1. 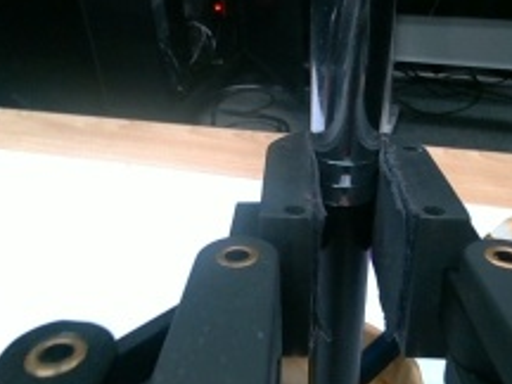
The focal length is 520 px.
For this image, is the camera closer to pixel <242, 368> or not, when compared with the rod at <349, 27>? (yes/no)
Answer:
yes
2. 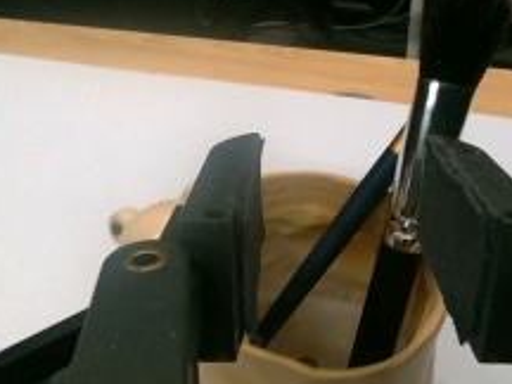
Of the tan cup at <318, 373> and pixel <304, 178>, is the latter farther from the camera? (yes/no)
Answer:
yes
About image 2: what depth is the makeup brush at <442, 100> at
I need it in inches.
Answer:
Relative to the camera, the makeup brush at <442, 100> sits at a depth of 4.3 inches.
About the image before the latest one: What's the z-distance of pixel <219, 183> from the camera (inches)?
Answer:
From the lens, pixel <219, 183> is about 14.8 inches away.
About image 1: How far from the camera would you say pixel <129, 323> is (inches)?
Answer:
Seen from the camera, pixel <129, 323> lies at a depth of 11.1 inches.
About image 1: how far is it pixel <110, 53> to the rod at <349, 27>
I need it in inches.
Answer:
Measured point to point, pixel <110, 53> and the rod at <349, 27> are 61.1 inches apart.
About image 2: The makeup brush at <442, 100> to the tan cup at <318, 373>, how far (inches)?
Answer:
The real-world distance between the makeup brush at <442, 100> and the tan cup at <318, 373> is approximately 2.6 inches.
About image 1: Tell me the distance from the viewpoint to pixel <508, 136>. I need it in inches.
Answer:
The distance from the camera to pixel <508, 136> is 65.1 inches.
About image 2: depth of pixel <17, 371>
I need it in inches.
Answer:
The distance from the camera to pixel <17, 371> is 2.5 inches.
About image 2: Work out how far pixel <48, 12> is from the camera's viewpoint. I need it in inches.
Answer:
From where the picture was taken, pixel <48, 12> is about 60.3 inches away.
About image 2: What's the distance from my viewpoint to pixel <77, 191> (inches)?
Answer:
Measured from the camera, pixel <77, 191> is 11.9 inches away.
